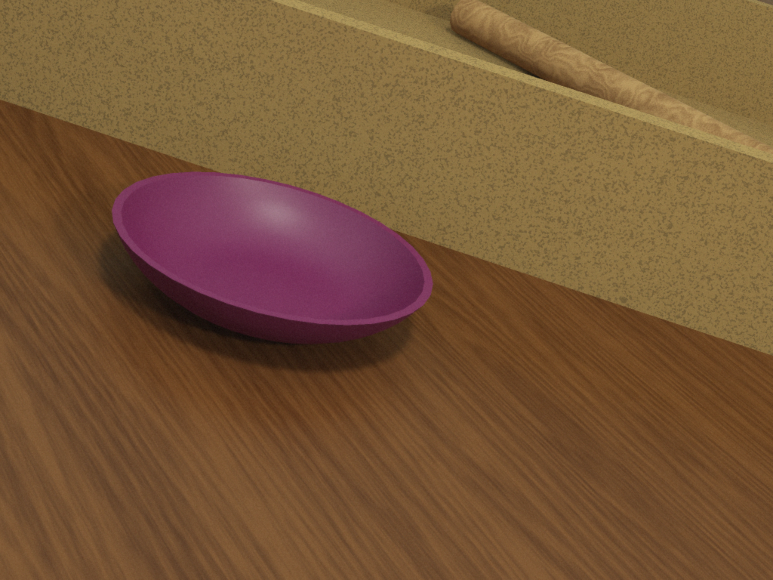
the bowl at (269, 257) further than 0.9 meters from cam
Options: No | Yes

No

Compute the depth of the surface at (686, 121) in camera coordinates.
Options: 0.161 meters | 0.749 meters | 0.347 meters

0.749 meters

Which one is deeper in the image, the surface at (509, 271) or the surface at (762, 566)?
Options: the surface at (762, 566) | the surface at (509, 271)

the surface at (509, 271)

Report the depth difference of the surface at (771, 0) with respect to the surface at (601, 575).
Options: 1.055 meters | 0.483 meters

1.055 meters

